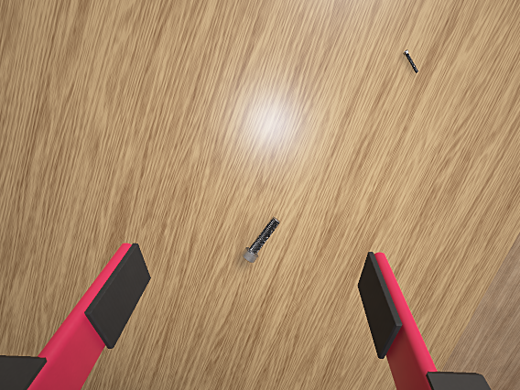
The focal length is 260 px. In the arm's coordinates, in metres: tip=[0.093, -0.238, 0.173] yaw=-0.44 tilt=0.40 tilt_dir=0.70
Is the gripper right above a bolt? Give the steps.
Bolt: at (259, 241)
Going straight down, the gripper lands at: (243, 201)
Offset right in the picture: about 0.016 m
Offset up in the picture: about -0.037 m
Picture right, in the arm's axes = (cos(yaw), sin(yaw)) = (cos(-0.44), sin(-0.44)) = (0.905, -0.426)
Picture up, in the arm's axes = (-sin(yaw), cos(yaw)) = (0.426, 0.905)
Move = offset right * picture right + offset up * picture up = 0.016 * (0.905, -0.426) + (-0.037) * (0.426, 0.905) = (-0.001, -0.040) m
Target = tip + move = (0.093, -0.238) + (-0.001, -0.040) = (0.092, -0.278) m
Distance to move = sqrt((-0.001)^2 + (-0.040)^2) = 0.040 m
Lined up (within 0.02 m)? 0.040 >= 0.02, so no
